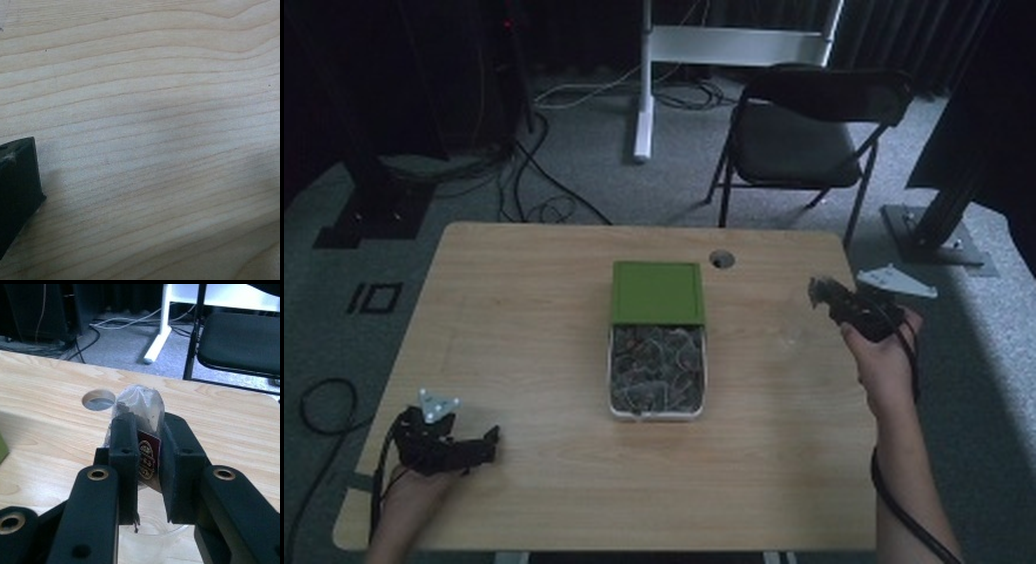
How far apart are the small tea bag at x=140, y=404 and point x=13, y=328 in real space, point to point?
1. 5.3 feet
2. 3.4 feet
1.

What is the direct line distance between point x=60, y=350 and the dark red tag at x=148, y=456?
1. 1.2 feet
2. 11.9 feet
3. 2.6 feet
4. 5.6 feet
4.

How far away from the viewer does the dark red tag at x=148, y=456 sit?
1. 0.2 feet
2. 0.3 feet
2.

